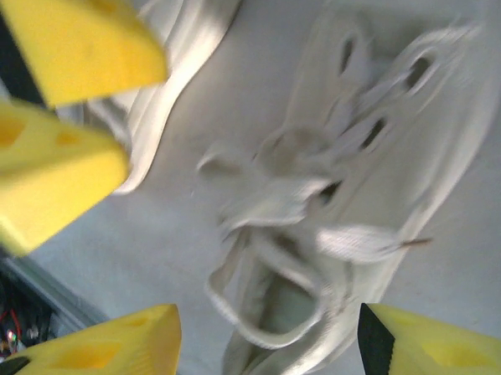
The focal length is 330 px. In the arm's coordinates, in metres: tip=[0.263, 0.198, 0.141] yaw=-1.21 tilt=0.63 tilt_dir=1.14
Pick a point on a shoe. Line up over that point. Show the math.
Shoe: at (400, 76)
Spot straight below the gripper: (327, 275)
Gap right in the picture ≈ 0.028 m
Gap up in the picture ≈ 0.087 m
Picture right, in the arm's axes = (cos(yaw), sin(yaw)) = (cos(-1.21), sin(-1.21)) = (0.353, -0.936)
Picture up, in the arm's axes = (-sin(yaw), cos(yaw)) = (0.936, 0.353)
Move = gap right × picture right + gap up × picture up = 0.028 × (0.353, -0.936) + 0.087 × (0.936, 0.353) = (0.091, 0.005) m
Target = tip + move = (0.263, 0.198) + (0.091, 0.005) = (0.354, 0.203) m
Distance to move = √(0.091² + 0.005²) = 0.091 m
Lined up to begin with (within 0.02 m)? 0.091 ≥ 0.02, so no
